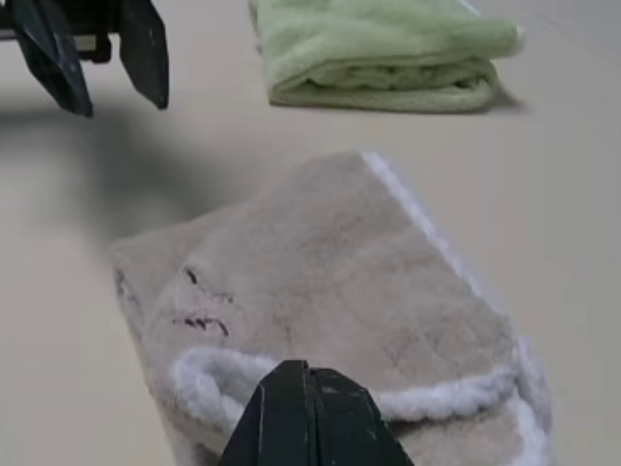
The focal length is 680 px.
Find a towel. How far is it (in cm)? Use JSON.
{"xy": [355, 34], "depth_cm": 43.1}
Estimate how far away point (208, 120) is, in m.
0.39
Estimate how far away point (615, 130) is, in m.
0.44
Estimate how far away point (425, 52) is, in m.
0.43
